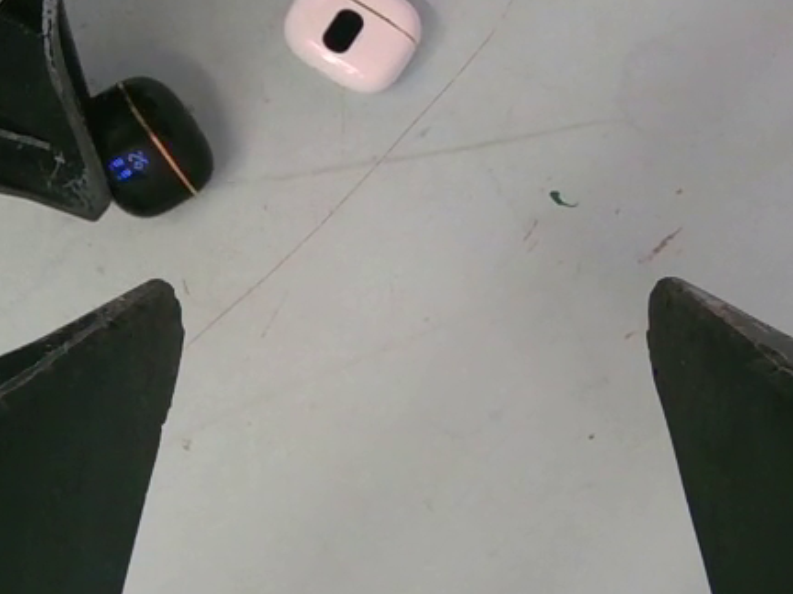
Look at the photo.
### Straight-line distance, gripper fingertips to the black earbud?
18.4 centimeters

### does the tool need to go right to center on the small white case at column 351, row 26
no

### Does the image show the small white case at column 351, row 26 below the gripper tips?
no

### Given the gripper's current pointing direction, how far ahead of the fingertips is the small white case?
17.6 centimeters

